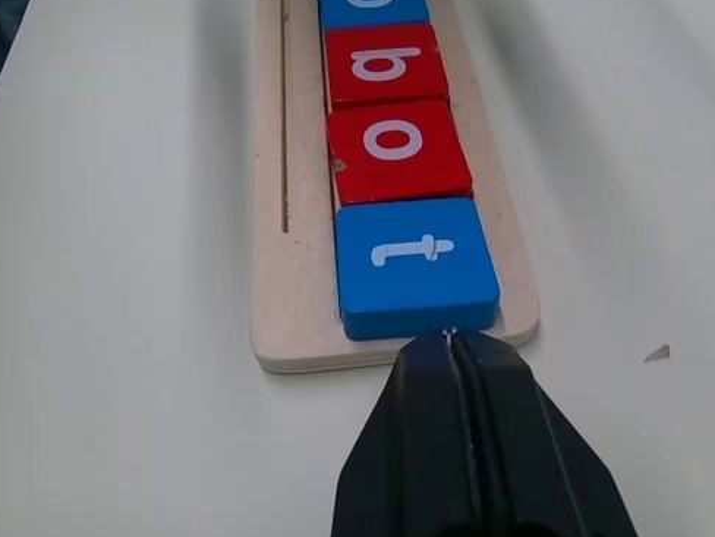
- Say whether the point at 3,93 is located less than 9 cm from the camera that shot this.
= No.
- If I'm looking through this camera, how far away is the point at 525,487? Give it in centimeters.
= 5.8
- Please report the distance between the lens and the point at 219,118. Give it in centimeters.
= 17.3
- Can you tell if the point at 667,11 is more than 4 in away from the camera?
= Yes.
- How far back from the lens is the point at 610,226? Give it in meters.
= 0.147
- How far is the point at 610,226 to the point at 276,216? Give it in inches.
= 3.4
